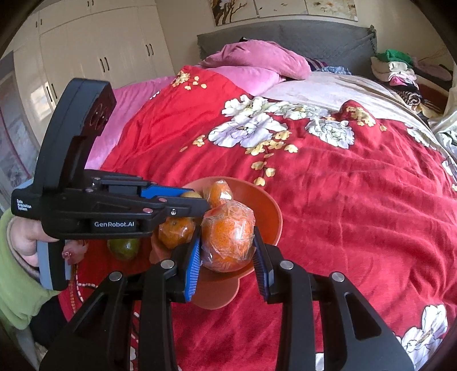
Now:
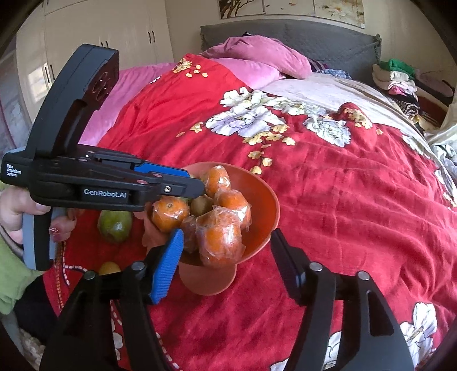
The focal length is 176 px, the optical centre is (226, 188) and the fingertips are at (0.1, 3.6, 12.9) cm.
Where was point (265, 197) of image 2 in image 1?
[268, 208]
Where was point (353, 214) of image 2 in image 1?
[359, 220]
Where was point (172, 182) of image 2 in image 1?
[177, 204]
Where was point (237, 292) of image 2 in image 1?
[242, 306]
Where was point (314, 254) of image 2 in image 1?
[318, 265]
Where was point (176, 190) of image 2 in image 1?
[181, 212]
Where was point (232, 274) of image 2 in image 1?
[235, 289]
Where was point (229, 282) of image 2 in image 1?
[233, 298]
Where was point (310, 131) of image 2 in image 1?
[312, 135]
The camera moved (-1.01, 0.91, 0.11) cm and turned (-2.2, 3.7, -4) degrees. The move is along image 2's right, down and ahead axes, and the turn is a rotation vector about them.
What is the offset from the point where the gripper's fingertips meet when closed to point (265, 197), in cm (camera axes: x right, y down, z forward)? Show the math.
Match in image 1: (268, 208)
Lens distortion: small
Without the rotation = (268, 208) rotated by (2.2, -3.7, 4) degrees = (255, 203)
Shift in x = 255 − 265 = -10 px
Pixels from centre = 255 − 226 = 29 px
Depth = (focal length × move right − pixels from centre × move ahead) ÷ shift = (176 × (-1.01) − 29 × 0.11) ÷ (-10) = (-177.76 − 3.19) ÷ (-10) = -180.95 ÷ (-10) = 18.1 cm
Right of the camera = (x − centre x) × depth ÷ focal length = (265 − 226) × 18.1 ÷ 176 = 4.0 cm
Down from the camera = (y − centre y) × depth ÷ focal length = (197 − 188) × 18.1 ÷ 176 = 0.9 cm
From the fingertips = (right, down, depth) − fingertips = (4.0, 0.9, 18.1) − (0.1, 3.6, 12.9) = (3.9, -2.7, 5.2) cm
Between the fingers? no
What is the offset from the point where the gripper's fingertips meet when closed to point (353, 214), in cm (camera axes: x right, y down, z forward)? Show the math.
Match in image 1: (359, 220)
Lens distortion: too large to triangulate
Estimated depth ≈ 15.5 cm
Right of the camera ≈ 14.0 cm
Down from the camera ≈ 2.9 cm
From the fingertips = (right, down, depth) − fingertips = (14.0, 2.9, 15.5) − (0.1, 3.6, 12.9) = (13.9, -0.7, 2.6) cm
Between the fingers? no
